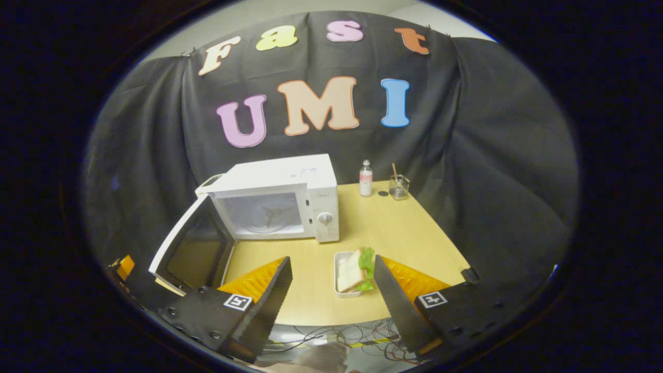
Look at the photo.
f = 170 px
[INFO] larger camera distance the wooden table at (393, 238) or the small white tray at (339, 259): the wooden table
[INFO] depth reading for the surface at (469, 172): 0.69 m
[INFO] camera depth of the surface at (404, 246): 0.50 m
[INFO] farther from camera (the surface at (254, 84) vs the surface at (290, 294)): the surface at (254, 84)
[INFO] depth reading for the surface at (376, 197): 0.81 m
